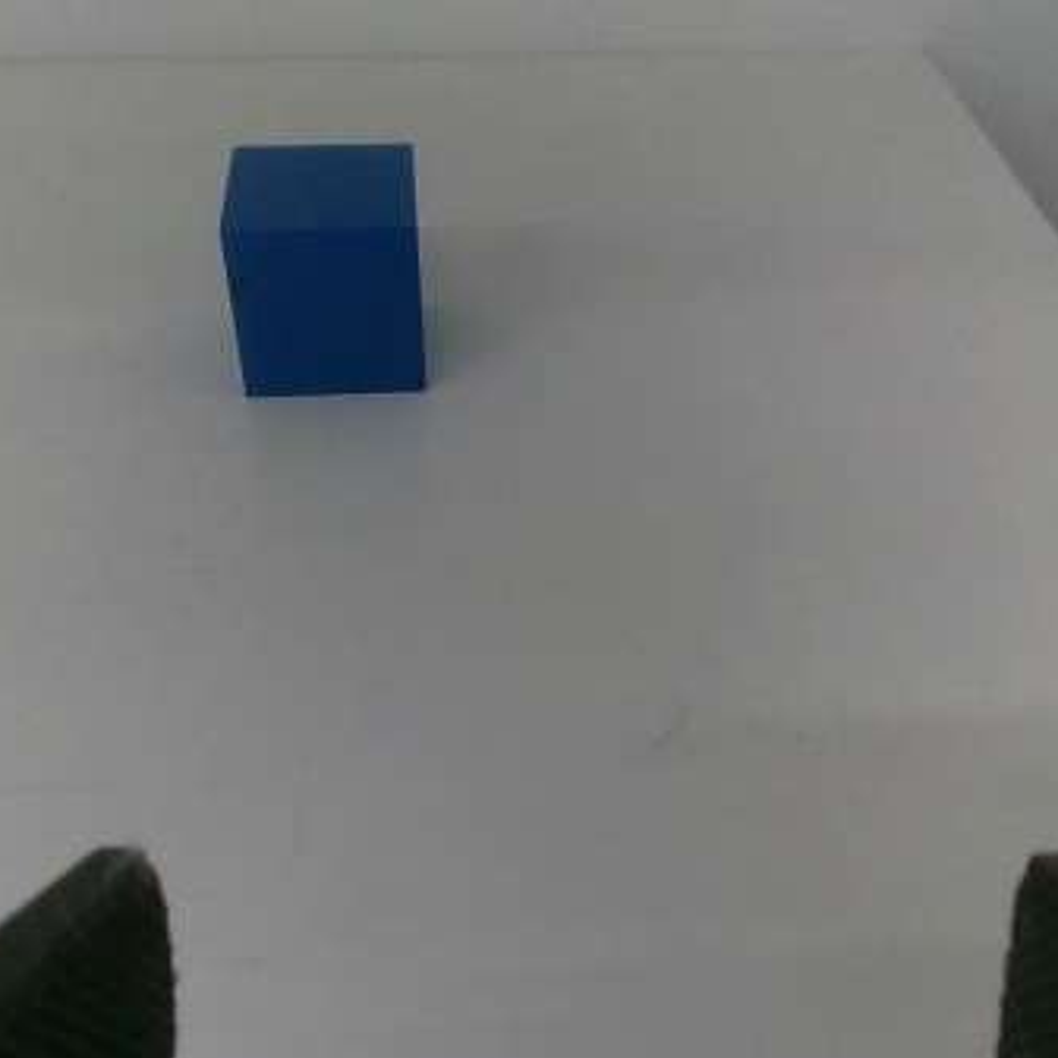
(1) Please, the length of the blue cube? I need it in cm. Just the number.
Solution: 7
(2) Jaw opening for the blue cube? I need it in cm. Just the number.
Solution: 5
(3) What's the distance to the blue cube from the camera position? I need it in cm. Just the number.
Solution: 37
